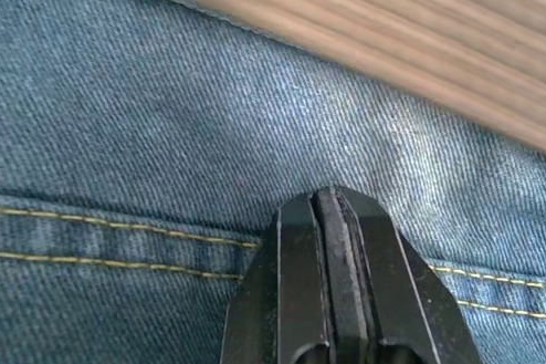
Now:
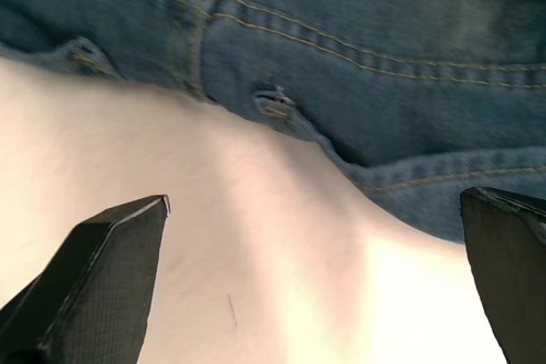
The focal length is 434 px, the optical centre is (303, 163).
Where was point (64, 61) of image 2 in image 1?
out of view
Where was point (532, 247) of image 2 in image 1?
on the gripper
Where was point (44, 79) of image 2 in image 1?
out of view
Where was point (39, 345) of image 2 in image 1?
on the gripper
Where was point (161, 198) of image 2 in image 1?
on the gripper
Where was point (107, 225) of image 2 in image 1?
on the gripper
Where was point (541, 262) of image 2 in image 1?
on the gripper
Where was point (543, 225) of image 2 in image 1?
on the gripper
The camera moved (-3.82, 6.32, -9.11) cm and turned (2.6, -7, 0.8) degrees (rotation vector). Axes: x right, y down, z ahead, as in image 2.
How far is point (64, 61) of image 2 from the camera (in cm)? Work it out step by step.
Same point in image 1: out of view, so can't triangulate
Estimated depth ≈ 17.3 cm
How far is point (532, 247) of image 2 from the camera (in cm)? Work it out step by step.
Same point in image 1: it moves with the camera, so can't triangulate
Estimated depth ≈ 7.1 cm
